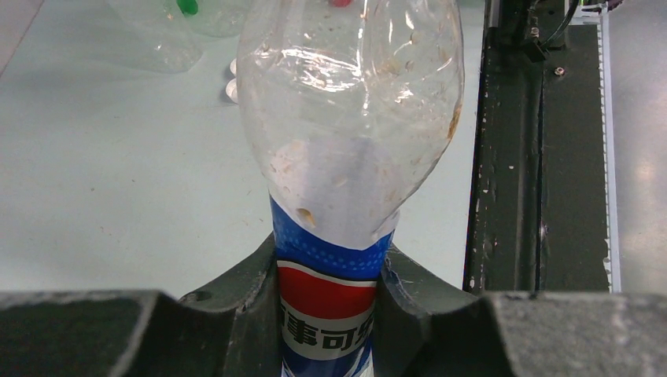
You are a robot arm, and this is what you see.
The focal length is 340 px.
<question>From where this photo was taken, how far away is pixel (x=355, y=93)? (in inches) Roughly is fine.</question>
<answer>3 inches</answer>
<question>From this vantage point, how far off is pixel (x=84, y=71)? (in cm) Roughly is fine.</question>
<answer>50 centimetres</answer>
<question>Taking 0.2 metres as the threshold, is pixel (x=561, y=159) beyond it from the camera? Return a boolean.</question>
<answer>true</answer>
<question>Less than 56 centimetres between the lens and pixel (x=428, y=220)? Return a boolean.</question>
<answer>true</answer>
